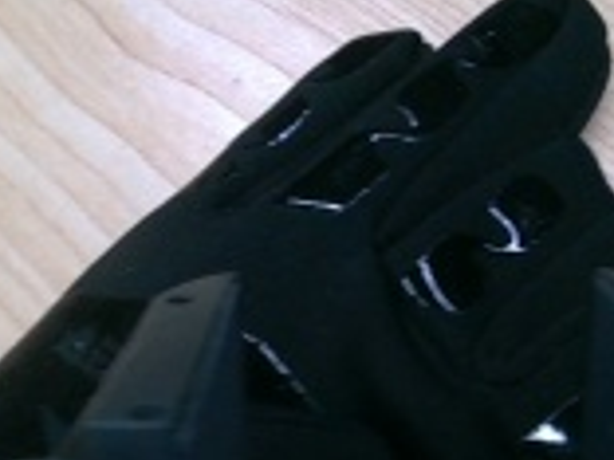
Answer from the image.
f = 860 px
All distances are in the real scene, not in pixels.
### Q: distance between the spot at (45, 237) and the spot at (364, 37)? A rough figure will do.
0.07 m

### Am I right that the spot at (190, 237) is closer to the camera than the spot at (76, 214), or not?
yes

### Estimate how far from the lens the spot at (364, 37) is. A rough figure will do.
0.17 m

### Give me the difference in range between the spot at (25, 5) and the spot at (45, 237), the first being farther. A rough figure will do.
0.03 m

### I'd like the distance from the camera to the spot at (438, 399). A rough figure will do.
0.13 m

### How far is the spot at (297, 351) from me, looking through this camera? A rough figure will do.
0.12 m

